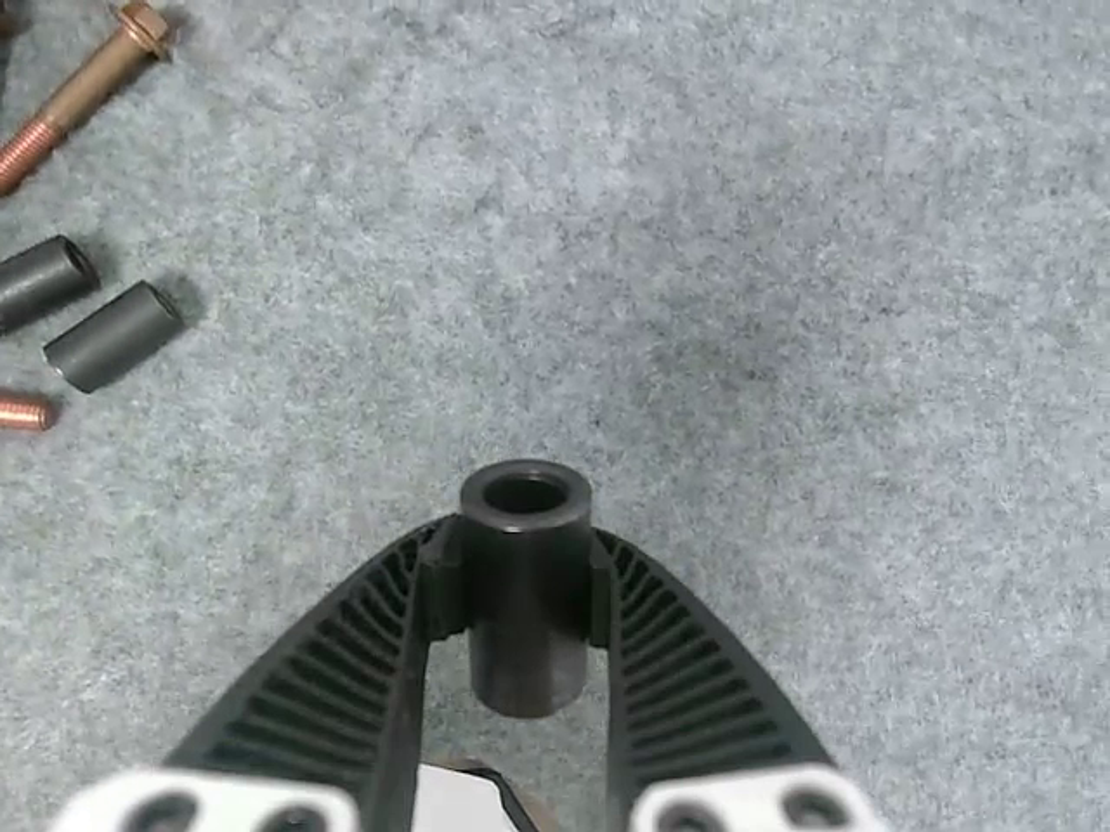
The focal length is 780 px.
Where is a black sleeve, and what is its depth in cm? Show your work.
Position in the image: (524, 581)
Endpoints: (511, 717), (526, 459)
Span in the image = √((526 − 511)² + (717 − 459)²) = 258 px
True span ≈ 4.3 cm
Distance from the camera = focal length × true span ÷ span in the image = 780 × 4.3 ÷ 258 = 13.0 cm
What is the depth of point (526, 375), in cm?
26.2
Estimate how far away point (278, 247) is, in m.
0.25
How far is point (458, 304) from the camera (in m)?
0.26
